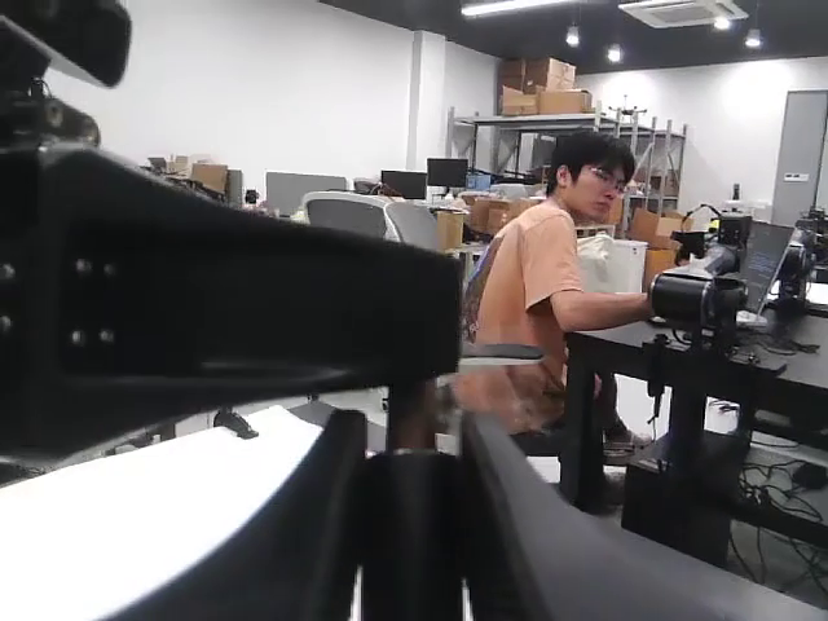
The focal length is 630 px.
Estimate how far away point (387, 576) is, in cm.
10.2
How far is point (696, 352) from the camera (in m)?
1.244
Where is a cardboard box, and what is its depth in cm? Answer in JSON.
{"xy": [553, 102], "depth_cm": 532.8}
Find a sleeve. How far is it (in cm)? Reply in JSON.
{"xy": [550, 245], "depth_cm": 148.8}
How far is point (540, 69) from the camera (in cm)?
554.8
